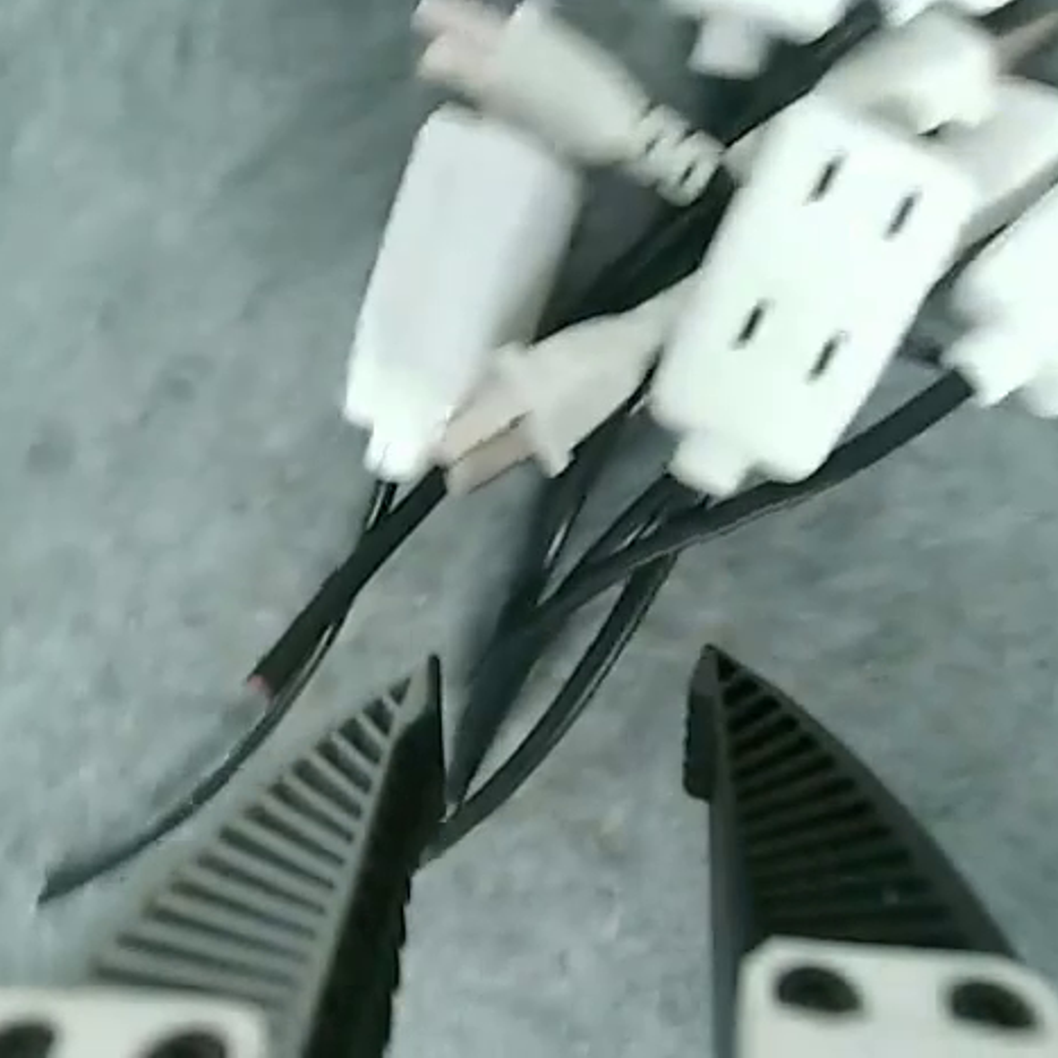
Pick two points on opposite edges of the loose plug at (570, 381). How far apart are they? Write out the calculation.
Real span ~ 1.9 cm
Edge pixels: (532, 344), (609, 418)
Apparent span = sqrt((609 - 532)**2 + (418 - 344)**2) = 107 px
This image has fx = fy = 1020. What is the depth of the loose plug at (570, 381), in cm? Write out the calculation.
Distance = focal length * real span / apparent span = 1020 * 1.9 / 107 = 18.1 cm
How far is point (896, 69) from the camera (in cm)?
15.8
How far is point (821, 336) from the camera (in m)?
0.157
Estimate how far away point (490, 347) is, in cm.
16.9
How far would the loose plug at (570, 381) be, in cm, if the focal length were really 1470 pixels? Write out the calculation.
Distance = focal length * real span / apparent span = 1470 * 1.9 / 107 = 26.1 cm
